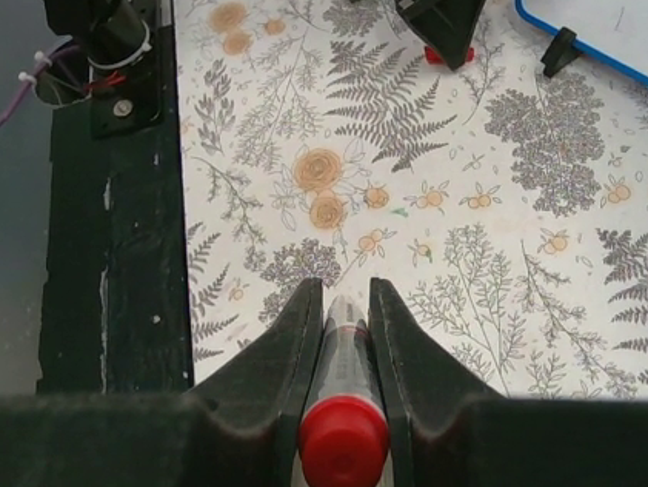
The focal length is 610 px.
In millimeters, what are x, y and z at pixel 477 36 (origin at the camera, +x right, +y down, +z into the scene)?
(132, -178, 505)

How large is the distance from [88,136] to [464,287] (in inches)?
14.66

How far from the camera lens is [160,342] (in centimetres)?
45.3

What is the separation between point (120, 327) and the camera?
0.467m

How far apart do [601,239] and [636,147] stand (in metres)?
0.081

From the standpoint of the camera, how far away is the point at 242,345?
17.11 inches

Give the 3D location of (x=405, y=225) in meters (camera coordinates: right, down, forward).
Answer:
(0.060, -0.013, 0.444)

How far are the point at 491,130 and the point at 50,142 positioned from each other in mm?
403

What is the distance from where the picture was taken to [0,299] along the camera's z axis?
507 millimetres

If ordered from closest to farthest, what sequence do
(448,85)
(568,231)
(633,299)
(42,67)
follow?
(633,299)
(568,231)
(448,85)
(42,67)

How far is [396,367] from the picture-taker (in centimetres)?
9.4

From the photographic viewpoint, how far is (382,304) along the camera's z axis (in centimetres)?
12.8

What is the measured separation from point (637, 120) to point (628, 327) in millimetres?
161

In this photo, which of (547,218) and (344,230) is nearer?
(547,218)

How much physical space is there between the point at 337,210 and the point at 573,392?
0.208 meters

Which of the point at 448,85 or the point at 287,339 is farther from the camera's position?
the point at 448,85

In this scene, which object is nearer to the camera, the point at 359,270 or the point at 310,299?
the point at 310,299

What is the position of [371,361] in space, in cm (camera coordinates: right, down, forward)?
(0.8, 2.0, 10.3)

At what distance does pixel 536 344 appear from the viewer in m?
0.384

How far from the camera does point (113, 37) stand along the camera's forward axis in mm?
549

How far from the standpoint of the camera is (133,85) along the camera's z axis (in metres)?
0.572

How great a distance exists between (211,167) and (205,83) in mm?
96

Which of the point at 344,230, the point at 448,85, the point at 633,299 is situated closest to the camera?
the point at 633,299
